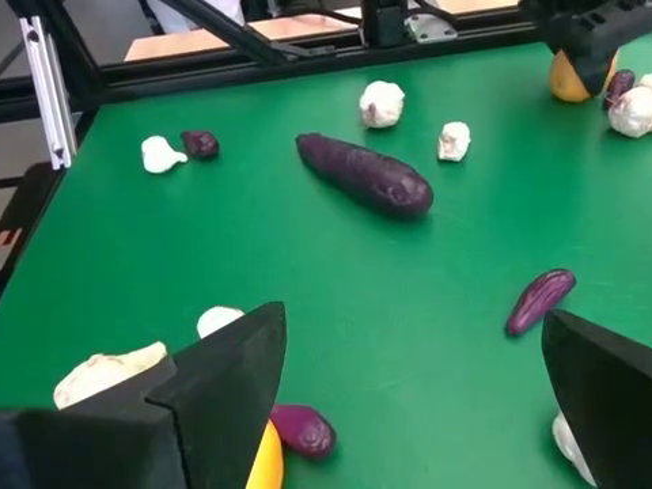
Toward which side of the frame must the orange-yellow fruit near 564,82 be moved to get to the white garlic bulb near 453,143? Choose left or right.
[A] right
[B] left

B

Will the fingertips go beyond the white garlic bulb if the gripper is pushed forward 0.2 metres?
[A] No
[B] Yes

A

